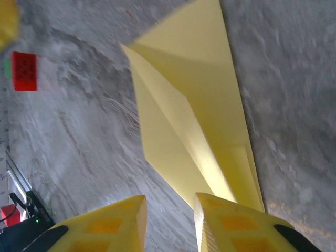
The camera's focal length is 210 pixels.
[request] teleop check: sideways distance from claw to the paper at 194,105, in cm?
[reply] Right by 1.8 cm.
[request] By how much should the gripper move forward to bring its tips level with the paper at 194,105, in cm?
[reply] 7.2 cm.
[request] Up or down in my own frame, to aim at the paper at 194,105?
[reply] Up.
